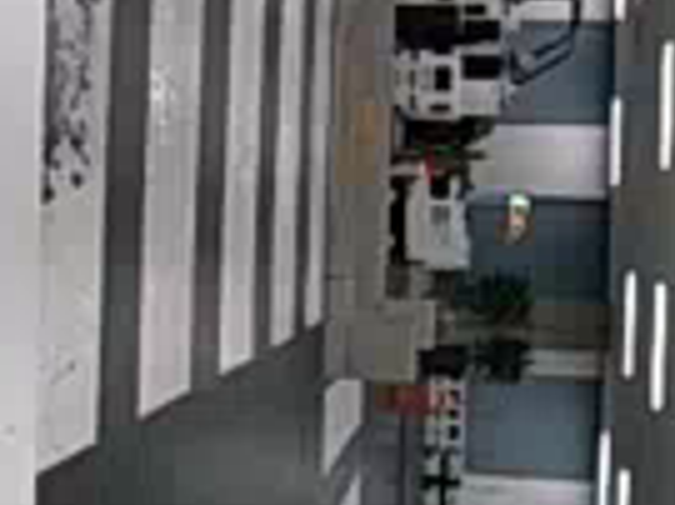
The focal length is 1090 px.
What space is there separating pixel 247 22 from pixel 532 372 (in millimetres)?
8033

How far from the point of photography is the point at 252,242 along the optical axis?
4.52 metres

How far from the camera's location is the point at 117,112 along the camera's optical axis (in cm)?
286.2

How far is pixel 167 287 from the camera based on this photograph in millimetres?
3377

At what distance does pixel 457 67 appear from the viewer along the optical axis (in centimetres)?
919.7

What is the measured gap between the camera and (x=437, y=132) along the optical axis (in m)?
10.10

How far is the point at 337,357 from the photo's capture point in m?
6.73

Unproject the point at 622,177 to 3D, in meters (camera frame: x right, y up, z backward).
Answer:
(2.849, 0.762, -11.032)

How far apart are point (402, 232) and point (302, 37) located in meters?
4.05

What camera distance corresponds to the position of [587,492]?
11.46 metres

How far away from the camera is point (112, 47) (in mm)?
2811

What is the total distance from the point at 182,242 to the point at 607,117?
8.56m

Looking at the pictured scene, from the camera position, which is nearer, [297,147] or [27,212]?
[27,212]

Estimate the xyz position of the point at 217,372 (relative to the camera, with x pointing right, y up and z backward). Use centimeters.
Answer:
(-45.1, -44.4, -404.6)

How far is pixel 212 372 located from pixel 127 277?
1.05 meters

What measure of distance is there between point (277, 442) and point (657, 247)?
6110 mm

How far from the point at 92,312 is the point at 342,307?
414.6 cm

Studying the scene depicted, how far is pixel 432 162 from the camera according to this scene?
952.1 centimetres

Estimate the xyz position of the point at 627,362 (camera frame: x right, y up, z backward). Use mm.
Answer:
(2805, -1065, -10729)
